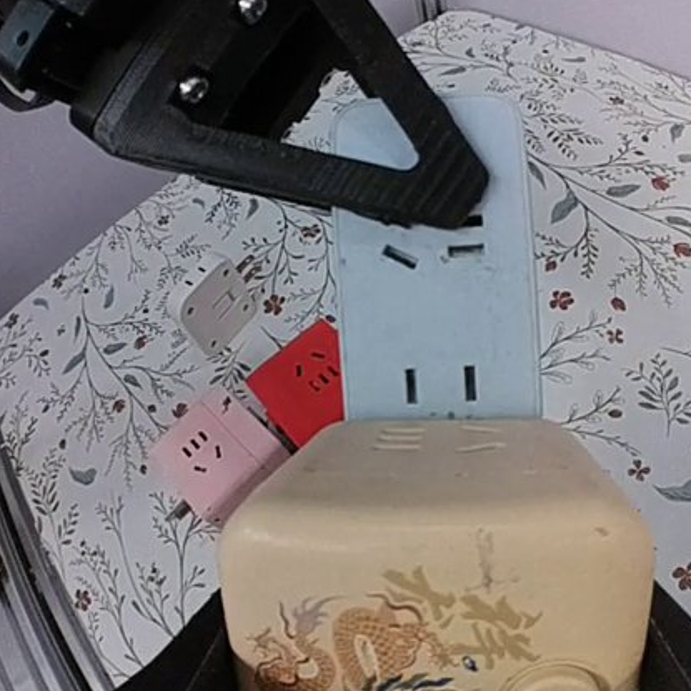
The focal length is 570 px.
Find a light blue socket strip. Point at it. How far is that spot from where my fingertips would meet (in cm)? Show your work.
Where the fingertips would meet: at (436, 586), depth ≈ 9.3 cm
Light blue socket strip: at (437, 303), depth ≈ 12.3 cm
Ahead = object depth - fingertip depth = 12.3 - 9.3 = 3.0 cm
Right of the fingertips ≈ 0.0 cm
Down from the fingertips ≈ -5.0 cm
Total distance = sqrt(ahead^2 + right^2 + down^2) = sqrt(3.0^2 + 0.0^2 + (-5.0)^2) = 5.8 cm
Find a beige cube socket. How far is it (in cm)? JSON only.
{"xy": [425, 558], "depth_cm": 6.1}
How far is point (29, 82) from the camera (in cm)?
9.0
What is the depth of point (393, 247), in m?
0.122
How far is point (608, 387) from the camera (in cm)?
33.4
